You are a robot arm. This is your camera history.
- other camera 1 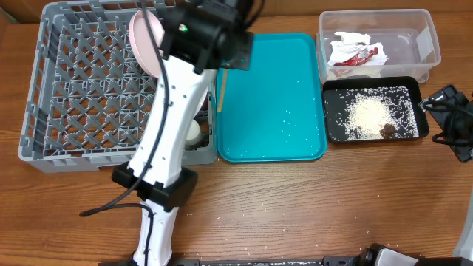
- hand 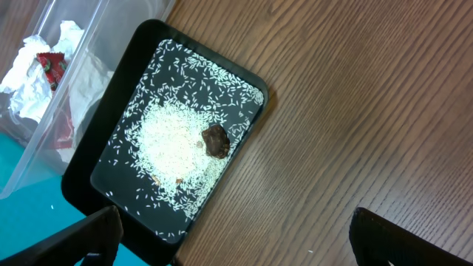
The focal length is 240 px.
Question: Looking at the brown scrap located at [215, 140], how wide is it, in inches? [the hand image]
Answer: 1.2 in.

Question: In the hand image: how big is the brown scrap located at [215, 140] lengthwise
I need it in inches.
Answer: 1.7 in.

